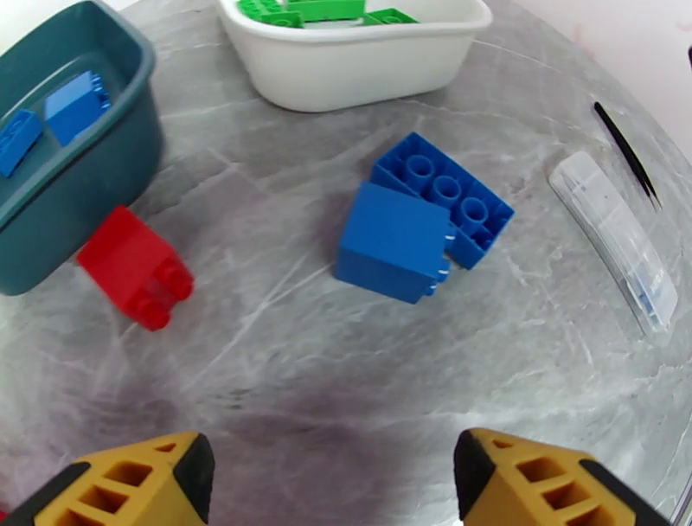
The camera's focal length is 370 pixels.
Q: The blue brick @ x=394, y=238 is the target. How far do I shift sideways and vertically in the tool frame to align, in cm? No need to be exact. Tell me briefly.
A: Go 2 cm right and 3 cm up.
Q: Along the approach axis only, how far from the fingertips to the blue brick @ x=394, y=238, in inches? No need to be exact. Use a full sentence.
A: Projected onto the approach axis, the distance from the fingertips to the blue brick @ x=394, y=238 comes to 3 in.
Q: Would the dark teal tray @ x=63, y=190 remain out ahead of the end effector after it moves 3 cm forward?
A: Yes.
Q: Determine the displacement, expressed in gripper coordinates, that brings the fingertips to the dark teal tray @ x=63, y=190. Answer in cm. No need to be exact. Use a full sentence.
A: It's 12 cm left, 6 cm up and 6 cm forward in the gripper's frame.
